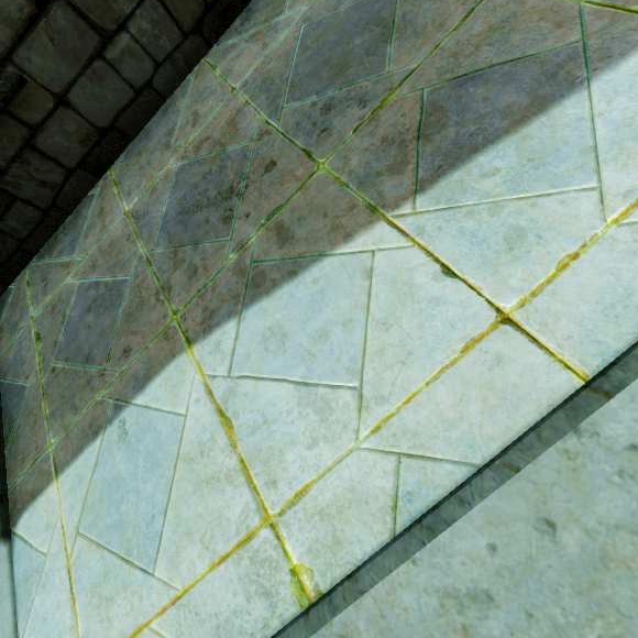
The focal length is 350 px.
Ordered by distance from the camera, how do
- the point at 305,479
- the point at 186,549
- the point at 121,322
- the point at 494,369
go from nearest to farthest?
the point at 494,369 → the point at 305,479 → the point at 186,549 → the point at 121,322

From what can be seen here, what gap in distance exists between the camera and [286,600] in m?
1.26

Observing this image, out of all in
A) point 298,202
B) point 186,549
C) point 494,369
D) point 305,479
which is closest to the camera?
point 494,369

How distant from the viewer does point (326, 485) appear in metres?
1.33

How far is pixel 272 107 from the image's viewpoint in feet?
7.31

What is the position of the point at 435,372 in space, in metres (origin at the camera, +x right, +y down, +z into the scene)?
(0.42, 0.19, 1.28)

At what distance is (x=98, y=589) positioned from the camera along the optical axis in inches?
65.4

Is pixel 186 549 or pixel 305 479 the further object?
pixel 186 549

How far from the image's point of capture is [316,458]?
4.52 ft

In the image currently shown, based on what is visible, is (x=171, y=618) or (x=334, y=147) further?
(x=334, y=147)

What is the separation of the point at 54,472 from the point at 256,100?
2.64 meters

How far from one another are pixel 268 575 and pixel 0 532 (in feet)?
6.19

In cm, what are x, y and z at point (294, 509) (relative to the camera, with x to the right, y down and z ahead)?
(-10, 74, 135)

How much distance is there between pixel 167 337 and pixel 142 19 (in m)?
2.34

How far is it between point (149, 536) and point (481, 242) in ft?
6.36

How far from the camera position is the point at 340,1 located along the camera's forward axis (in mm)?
2247

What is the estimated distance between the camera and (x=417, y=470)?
1202 millimetres

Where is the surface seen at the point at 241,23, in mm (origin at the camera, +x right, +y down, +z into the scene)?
(-605, -2296, 2750)

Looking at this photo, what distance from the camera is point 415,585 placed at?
3.38ft

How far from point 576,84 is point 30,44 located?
3165 millimetres

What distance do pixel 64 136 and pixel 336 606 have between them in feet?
11.4

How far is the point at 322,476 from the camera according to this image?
134 centimetres

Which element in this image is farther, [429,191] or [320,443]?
[429,191]
